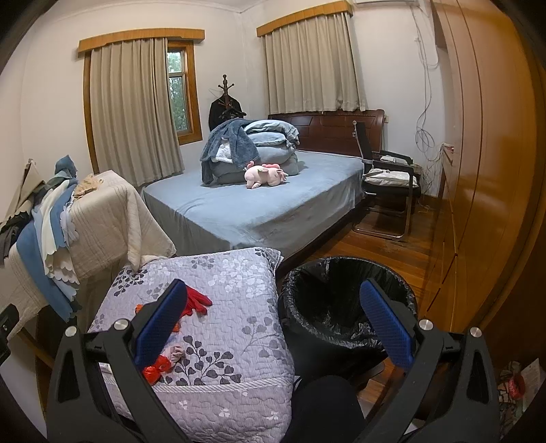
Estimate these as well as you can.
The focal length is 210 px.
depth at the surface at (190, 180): 199 centimeters
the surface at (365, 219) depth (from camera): 189 centimeters
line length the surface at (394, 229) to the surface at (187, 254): 173 centimeters
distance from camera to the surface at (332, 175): 165 centimeters
